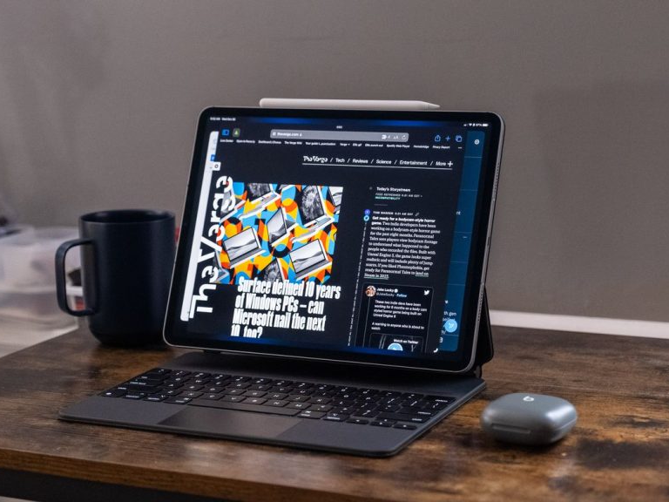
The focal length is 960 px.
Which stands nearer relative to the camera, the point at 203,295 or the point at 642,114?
the point at 203,295

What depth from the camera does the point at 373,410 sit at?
90 centimetres

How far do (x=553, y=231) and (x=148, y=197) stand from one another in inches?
29.6

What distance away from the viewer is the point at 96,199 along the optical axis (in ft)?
6.09

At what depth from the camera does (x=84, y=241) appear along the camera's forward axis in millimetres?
1150

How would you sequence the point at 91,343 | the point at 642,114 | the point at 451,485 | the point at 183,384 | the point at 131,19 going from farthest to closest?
the point at 131,19, the point at 642,114, the point at 91,343, the point at 183,384, the point at 451,485

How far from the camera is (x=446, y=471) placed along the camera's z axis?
77cm

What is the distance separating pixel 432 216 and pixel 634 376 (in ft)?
0.92

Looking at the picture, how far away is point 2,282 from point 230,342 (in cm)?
77

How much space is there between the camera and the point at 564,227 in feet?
5.12

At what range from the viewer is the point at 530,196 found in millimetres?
1574

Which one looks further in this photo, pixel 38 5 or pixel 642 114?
pixel 38 5

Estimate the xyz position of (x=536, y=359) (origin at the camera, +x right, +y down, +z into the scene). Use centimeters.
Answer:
(24, 13, 112)

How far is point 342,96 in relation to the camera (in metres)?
1.67

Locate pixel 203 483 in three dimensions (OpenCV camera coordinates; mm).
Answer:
(-104, 185, 762)

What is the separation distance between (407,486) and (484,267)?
0.32 metres

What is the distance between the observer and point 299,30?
5.50 feet

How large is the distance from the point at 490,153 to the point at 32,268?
3.09 ft

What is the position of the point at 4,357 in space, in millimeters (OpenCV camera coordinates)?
(-392, 127, 1138)

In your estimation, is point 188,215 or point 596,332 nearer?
point 188,215

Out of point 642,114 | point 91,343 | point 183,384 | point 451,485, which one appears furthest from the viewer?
point 642,114

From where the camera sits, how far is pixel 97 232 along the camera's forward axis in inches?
45.5

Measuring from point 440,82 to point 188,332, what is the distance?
729mm
